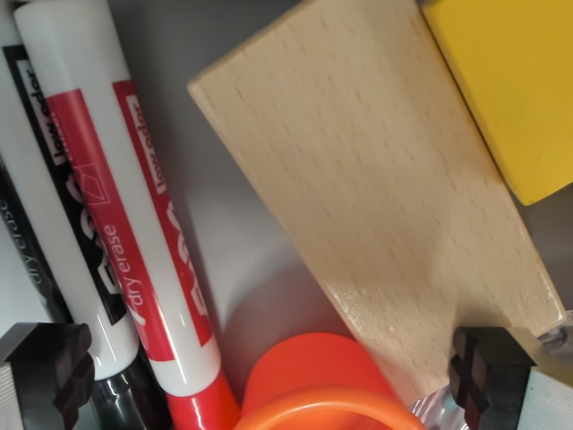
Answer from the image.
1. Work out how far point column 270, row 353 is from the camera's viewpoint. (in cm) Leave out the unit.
12.6
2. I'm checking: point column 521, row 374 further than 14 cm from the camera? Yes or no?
no
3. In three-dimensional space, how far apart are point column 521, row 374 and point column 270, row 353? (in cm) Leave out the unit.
6.4
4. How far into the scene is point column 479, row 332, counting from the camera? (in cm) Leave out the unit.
9.9
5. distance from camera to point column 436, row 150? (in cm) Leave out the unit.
9.0
